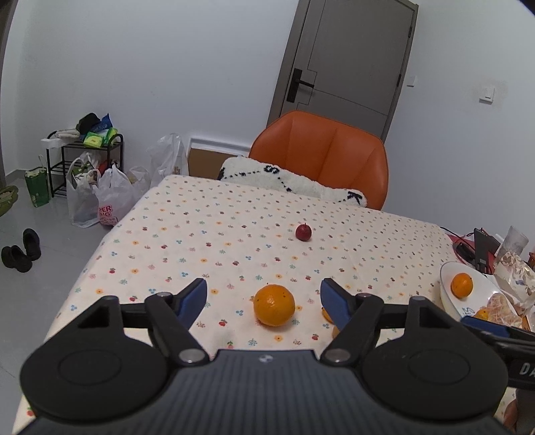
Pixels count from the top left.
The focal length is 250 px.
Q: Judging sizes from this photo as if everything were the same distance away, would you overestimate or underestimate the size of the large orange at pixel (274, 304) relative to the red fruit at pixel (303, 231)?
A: Overestimate
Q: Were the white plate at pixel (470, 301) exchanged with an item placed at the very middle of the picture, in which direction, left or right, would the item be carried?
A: Right
